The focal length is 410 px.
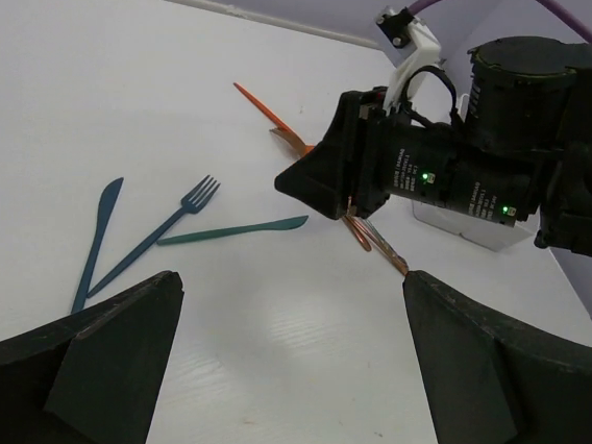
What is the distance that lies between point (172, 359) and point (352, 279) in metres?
0.23

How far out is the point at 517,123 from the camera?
9.11 inches

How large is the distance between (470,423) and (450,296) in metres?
0.03

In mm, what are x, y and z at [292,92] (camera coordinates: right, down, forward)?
(-5, -195, 620)

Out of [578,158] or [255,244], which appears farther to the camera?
[255,244]

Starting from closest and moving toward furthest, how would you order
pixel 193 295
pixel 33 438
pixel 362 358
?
pixel 33 438
pixel 193 295
pixel 362 358

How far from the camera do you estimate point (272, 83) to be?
0.61 metres

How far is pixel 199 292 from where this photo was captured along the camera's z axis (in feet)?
1.30

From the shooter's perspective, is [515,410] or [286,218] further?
[286,218]

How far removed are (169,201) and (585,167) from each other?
362 mm

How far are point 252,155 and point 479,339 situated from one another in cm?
45.5

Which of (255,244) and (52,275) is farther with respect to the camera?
(255,244)

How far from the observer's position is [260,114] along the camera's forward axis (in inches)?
22.16

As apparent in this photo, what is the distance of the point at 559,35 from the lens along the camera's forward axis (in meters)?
0.76

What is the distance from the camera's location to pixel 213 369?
36.4cm

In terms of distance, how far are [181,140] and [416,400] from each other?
398 millimetres

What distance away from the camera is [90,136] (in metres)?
0.43

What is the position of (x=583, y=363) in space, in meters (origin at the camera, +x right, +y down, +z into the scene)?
(0.044, 0.022, 0.060)

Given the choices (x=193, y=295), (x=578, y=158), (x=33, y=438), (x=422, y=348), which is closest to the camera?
(x=33, y=438)

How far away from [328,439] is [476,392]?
1.097 feet

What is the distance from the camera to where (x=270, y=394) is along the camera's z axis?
14.74 inches

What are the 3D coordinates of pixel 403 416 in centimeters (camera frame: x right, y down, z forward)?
(11.5, 20.8, 42.6)

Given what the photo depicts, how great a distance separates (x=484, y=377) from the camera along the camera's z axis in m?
0.08
